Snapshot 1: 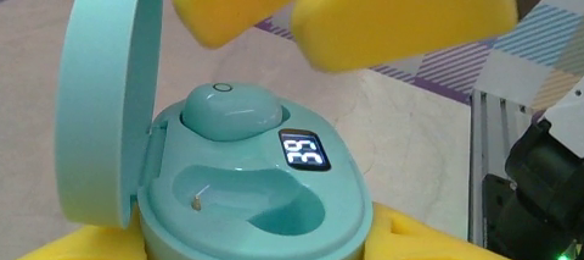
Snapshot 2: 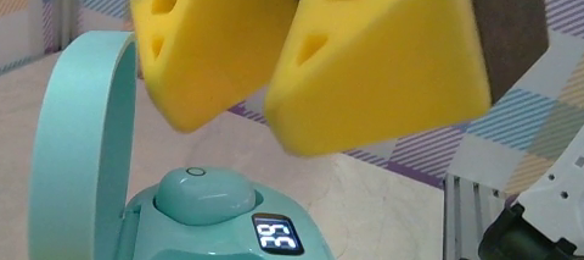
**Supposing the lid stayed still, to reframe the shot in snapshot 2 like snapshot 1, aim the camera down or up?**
Down.

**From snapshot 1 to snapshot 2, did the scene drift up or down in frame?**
Down.

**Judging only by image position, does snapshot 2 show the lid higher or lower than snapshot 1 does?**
Lower.

